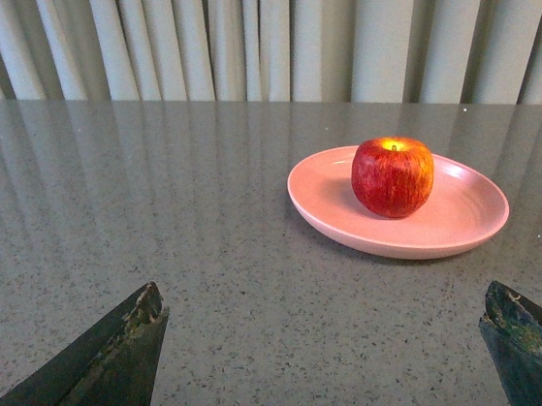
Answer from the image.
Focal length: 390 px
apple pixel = column 391, row 175
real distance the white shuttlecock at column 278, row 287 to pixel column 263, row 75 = not in view
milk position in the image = no milk in this image
